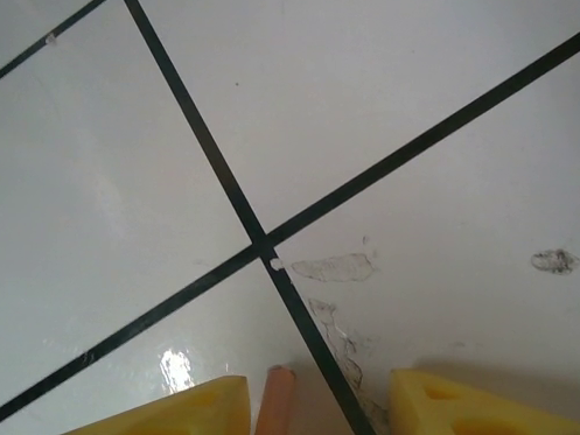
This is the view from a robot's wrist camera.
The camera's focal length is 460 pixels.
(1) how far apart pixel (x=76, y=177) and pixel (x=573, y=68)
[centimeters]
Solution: 13 cm
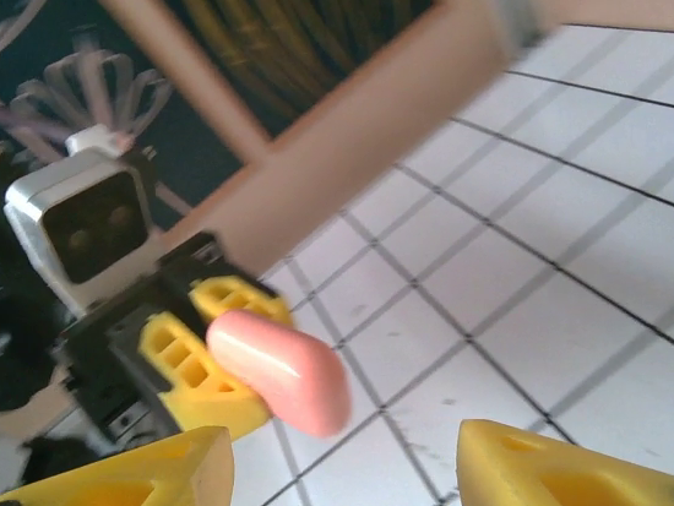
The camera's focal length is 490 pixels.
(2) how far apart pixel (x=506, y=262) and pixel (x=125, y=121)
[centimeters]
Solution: 48 cm
